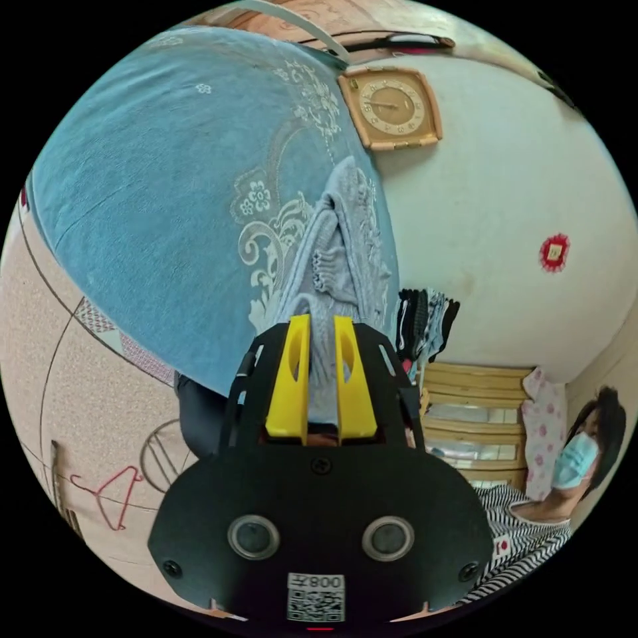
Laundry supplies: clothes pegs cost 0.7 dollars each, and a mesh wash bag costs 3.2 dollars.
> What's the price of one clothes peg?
0.7 dollars each
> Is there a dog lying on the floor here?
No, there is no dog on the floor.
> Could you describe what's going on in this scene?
A black gripper with yellow jaws reaches toward a gray garment lying on a blue patterned cover. The room also has a pale wall, a speckled tiled floor and some wooden slats, and a person wearing a face mask is at the right edge.
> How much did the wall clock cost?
I can't tell from the photo.
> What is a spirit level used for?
It is used to check whether a surface is perfectly horizontal or vertical.
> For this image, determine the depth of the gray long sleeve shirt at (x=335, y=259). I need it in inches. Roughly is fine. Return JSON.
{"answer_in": 16}
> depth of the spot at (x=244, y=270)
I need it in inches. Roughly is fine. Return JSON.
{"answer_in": 9}
